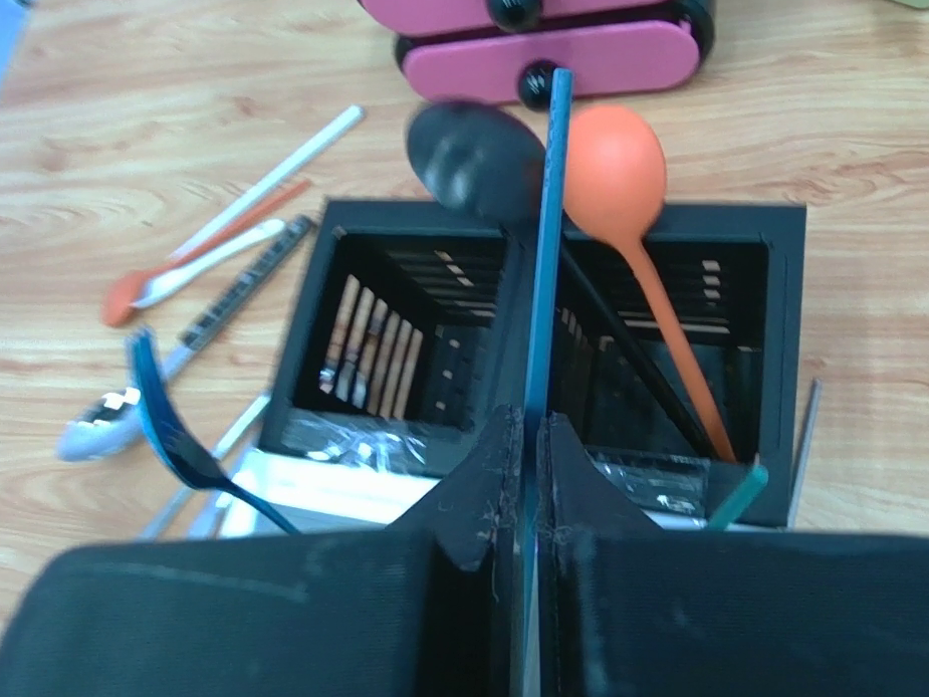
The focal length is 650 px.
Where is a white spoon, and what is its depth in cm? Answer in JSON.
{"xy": [164, 286], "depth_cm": 45.1}
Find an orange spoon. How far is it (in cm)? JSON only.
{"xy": [614, 186], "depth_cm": 21.0}
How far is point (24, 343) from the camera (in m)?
0.475
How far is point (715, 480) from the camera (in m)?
0.193
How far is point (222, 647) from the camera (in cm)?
3.1
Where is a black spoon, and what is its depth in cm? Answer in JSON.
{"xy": [476, 153], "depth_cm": 21.9}
